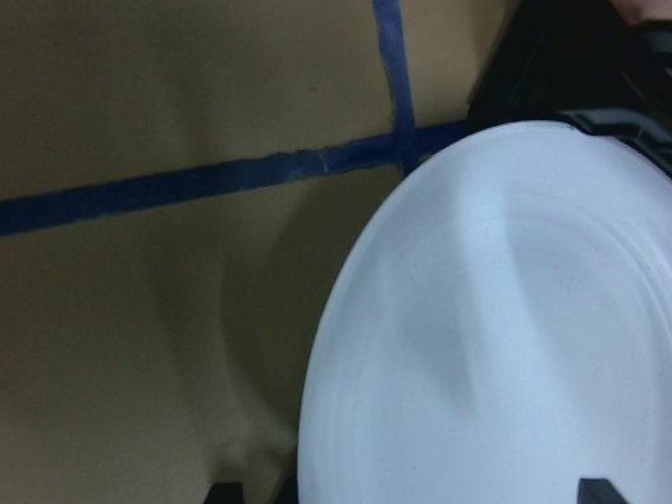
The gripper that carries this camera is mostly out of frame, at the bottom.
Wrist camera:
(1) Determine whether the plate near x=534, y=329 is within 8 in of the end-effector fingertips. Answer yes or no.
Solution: yes
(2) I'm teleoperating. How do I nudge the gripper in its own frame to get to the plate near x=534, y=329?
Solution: 1.9 in right; 1.4 in up; 2.2 in forward
